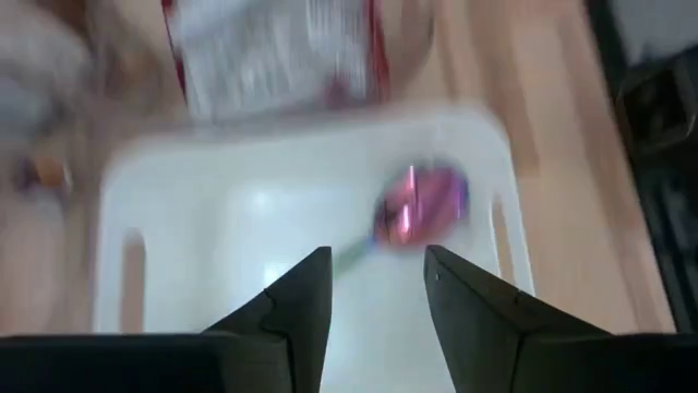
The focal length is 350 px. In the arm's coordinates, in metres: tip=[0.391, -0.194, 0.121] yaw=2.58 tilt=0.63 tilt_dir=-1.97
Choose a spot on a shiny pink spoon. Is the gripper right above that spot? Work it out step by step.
Shiny pink spoon: at (420, 205)
Spot straight below the gripper: (389, 280)
Gap right in the picture ~ 0.021 m
Gap up in the picture ~ 0.042 m
Picture right, in the arm's axes = (cos(yaw), sin(yaw)) = (cos(2.58), sin(2.58)) = (-0.846, 0.533)
Picture up, in the arm's axes = (-sin(yaw), cos(yaw)) = (-0.533, -0.846)
Move = gap right * picture right + gap up * picture up = 0.021 * (-0.846, 0.533) + 0.042 * (-0.533, -0.846) = (-0.040, -0.024) m
Goal = tip + move = (0.391, -0.194) + (-0.040, -0.024) = (0.351, -0.218) m
Distance to move = sqrt((-0.040)**2 + (-0.024)**2) = 0.047 m
Lined up (within 0.02 m)? 0.047 >= 0.02, so no
